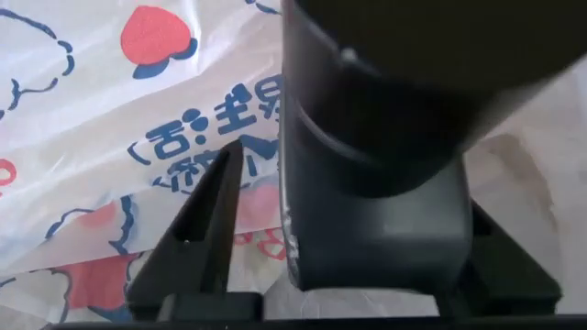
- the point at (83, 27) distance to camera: 10.6 centimeters
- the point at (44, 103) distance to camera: 11.1 centimeters
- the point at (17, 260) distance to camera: 13.0 centimeters
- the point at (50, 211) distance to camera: 12.8 centimeters
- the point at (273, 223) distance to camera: 14.4 centimeters
